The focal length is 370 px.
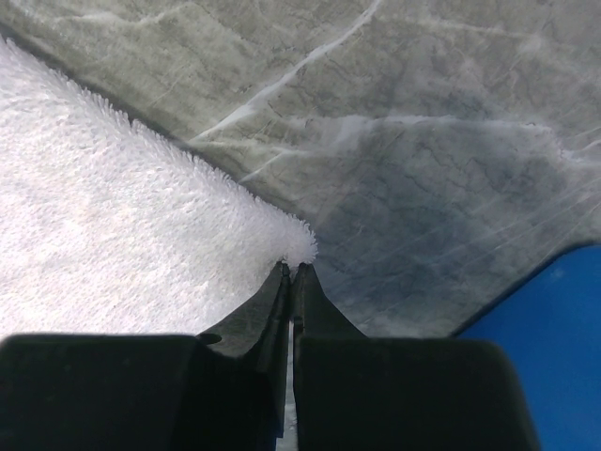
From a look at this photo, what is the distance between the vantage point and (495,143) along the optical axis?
14.0 centimetres

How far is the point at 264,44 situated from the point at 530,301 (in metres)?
0.166

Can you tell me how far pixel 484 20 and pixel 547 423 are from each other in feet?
0.496

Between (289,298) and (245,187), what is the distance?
0.043 m

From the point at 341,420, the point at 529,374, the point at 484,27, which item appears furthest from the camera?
the point at 529,374

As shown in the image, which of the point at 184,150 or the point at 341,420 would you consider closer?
the point at 341,420

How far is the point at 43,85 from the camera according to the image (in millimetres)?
98

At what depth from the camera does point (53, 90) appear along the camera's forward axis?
100 mm

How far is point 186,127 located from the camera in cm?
11.4

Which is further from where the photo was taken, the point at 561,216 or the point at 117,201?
the point at 561,216

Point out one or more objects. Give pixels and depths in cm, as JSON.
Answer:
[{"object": "white towel", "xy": [113, 216], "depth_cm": 12.3}]

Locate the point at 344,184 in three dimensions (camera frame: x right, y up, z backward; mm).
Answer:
(13, 14, -137)

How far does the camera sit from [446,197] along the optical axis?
150 millimetres

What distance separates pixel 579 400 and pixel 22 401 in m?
0.178

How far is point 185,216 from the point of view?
0.130 meters

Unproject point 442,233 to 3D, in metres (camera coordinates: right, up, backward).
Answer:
(0.059, -0.004, -0.161)

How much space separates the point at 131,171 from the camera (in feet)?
0.383

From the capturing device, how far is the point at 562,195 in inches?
6.41
